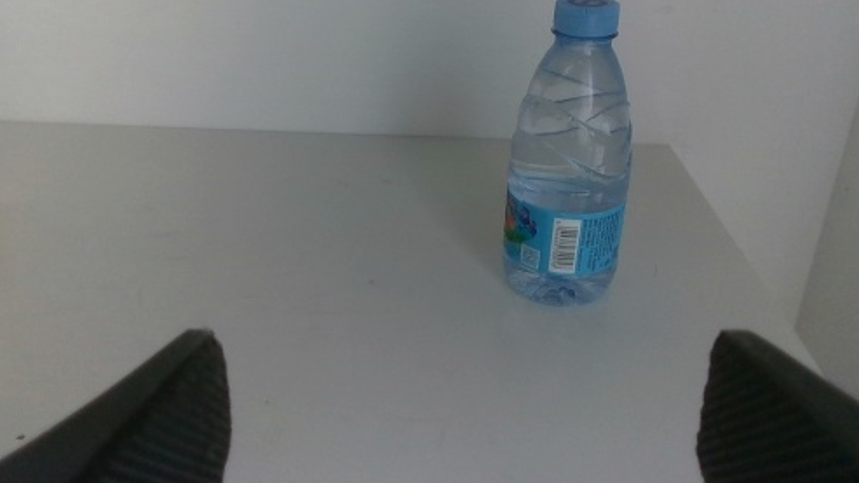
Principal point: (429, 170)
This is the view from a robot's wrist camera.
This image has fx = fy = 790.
Q: The bottle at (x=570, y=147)'s position minus the fingertip position, in camera axes x forward, y left, z up, units of millimetres: what is it?
A: 286, -66, 44
